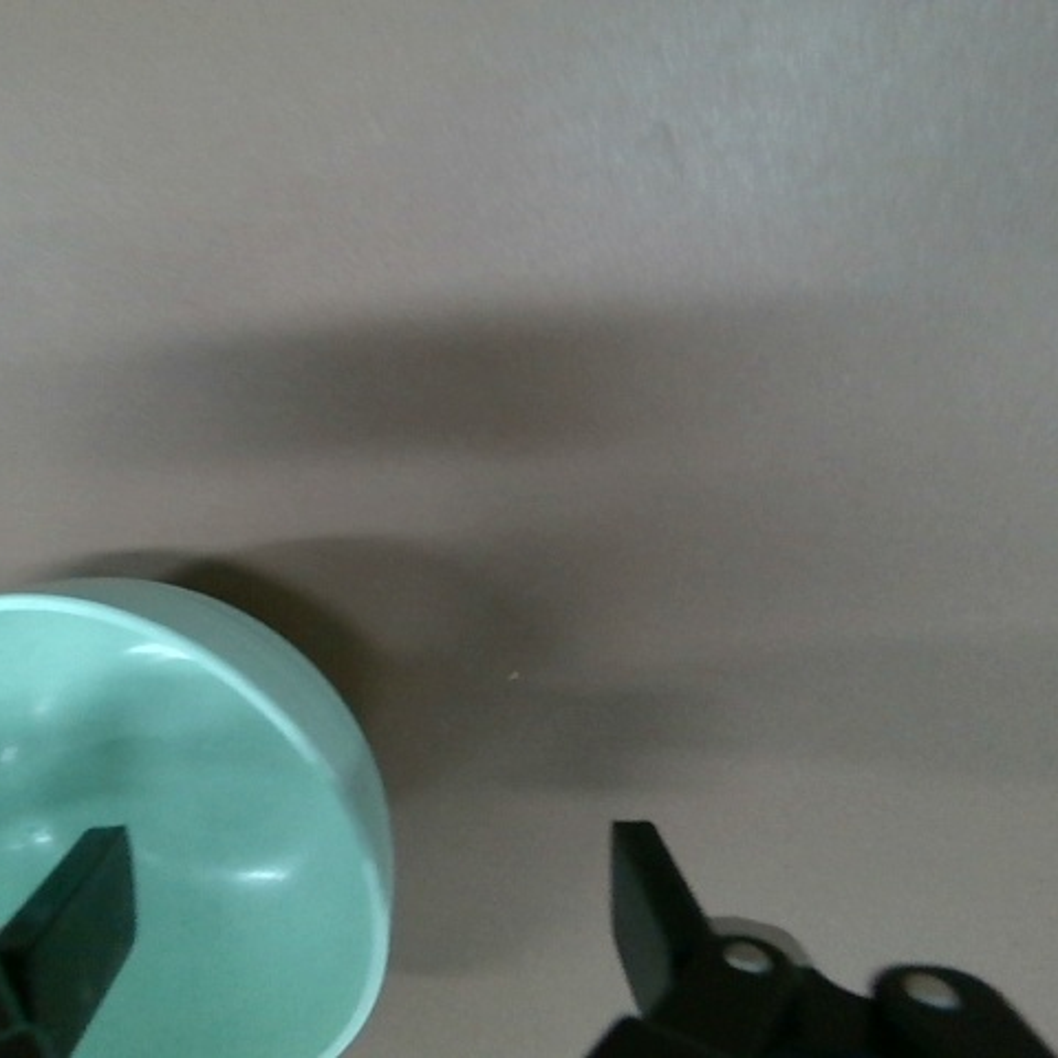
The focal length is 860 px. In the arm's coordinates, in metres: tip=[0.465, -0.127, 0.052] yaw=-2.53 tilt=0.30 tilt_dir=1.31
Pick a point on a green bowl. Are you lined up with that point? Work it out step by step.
Green bowl: at (18, 721)
Spot straight below the gripper: (433, 705)
Error right in the picture: about -0.112 m
Error up in the picture: about -0.012 m
Picture right, in the arm's axes = (cos(yaw), sin(yaw)) = (cos(-2.53), sin(-2.53)) = (-0.819, -0.574)
Picture up, in the arm's axes = (-sin(yaw), cos(yaw)) = (0.574, -0.819)
Move = error right * picture right + error up * picture up = -0.112 * (-0.819, -0.574) + (-0.012) * (0.574, -0.819) = (0.085, 0.074) m
Target = tip + move = (0.465, -0.127) + (0.085, 0.074) = (0.550, -0.053) m
Length of the move = sqrt(0.085^2 + 0.074^2) = 0.113 m
Lined up (within 0.02 m)? 0.113 >= 0.02, so no
